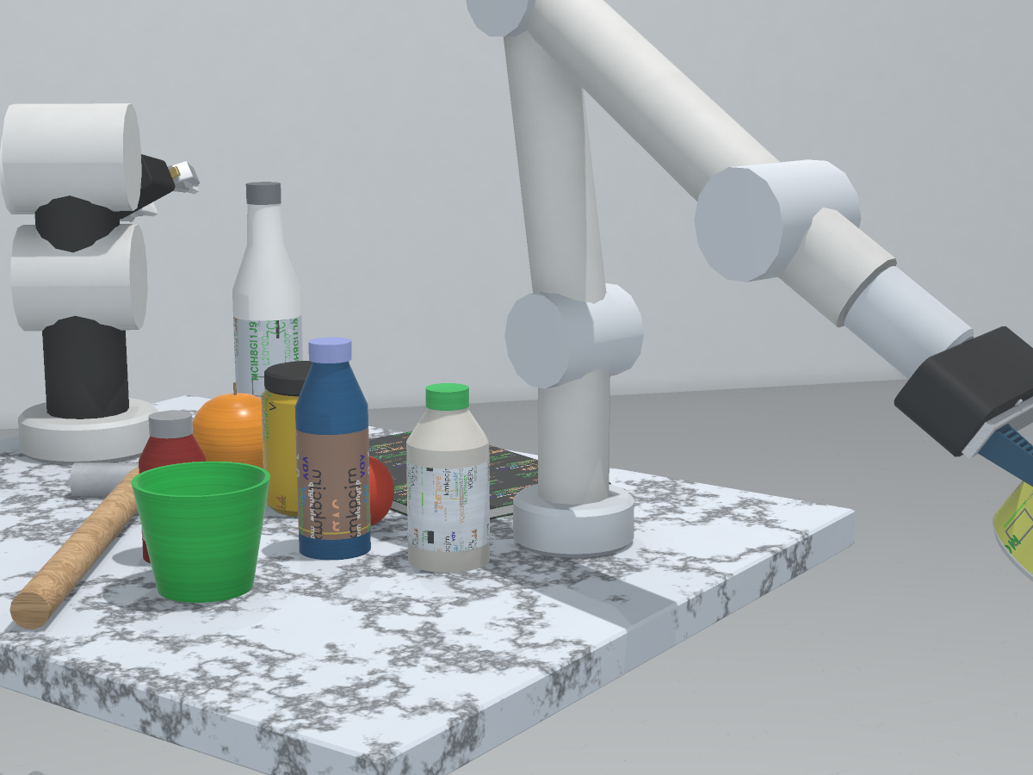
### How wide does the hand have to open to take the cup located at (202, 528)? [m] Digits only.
0.08

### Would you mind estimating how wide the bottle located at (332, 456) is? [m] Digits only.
0.05

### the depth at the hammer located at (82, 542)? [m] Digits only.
1.22

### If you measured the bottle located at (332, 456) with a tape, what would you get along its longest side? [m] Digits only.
0.16

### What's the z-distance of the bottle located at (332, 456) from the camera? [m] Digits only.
1.24

